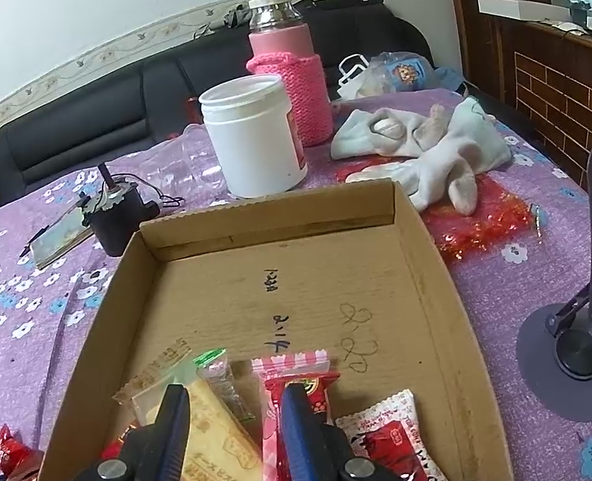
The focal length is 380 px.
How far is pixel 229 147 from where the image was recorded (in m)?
0.345

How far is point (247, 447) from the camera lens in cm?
14.9

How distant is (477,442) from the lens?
0.137m

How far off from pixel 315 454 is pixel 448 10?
1.848m

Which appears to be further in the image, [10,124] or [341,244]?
[10,124]

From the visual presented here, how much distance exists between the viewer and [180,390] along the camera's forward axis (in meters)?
0.107

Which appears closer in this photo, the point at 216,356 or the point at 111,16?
the point at 216,356

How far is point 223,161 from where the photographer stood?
36.1 cm

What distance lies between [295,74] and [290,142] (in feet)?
0.320

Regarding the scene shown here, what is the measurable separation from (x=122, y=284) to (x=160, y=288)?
0.035m

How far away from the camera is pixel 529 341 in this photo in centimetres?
19.2

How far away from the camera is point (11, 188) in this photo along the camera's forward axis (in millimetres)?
1298

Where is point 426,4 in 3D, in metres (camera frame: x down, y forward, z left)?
(-1.046, 1.381, -0.604)

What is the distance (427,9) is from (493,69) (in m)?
0.450

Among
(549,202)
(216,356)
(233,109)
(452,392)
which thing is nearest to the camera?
(452,392)

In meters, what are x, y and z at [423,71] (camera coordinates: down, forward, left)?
(-0.493, 0.990, -0.379)

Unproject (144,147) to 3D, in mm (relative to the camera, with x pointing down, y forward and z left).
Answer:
(-354, 1290, 535)

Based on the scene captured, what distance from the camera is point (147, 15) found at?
1.304 metres

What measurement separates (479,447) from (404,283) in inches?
4.81

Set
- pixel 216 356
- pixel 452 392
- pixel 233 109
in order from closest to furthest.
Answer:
pixel 452 392 < pixel 216 356 < pixel 233 109

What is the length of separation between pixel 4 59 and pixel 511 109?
78.83 inches

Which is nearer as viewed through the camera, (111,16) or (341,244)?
(341,244)

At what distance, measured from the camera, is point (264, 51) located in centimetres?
39.4
